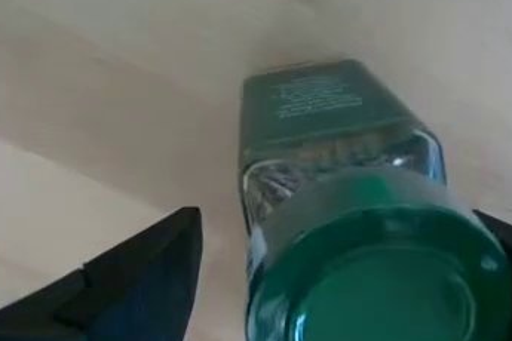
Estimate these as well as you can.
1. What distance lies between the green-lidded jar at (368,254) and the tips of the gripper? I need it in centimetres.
3.7
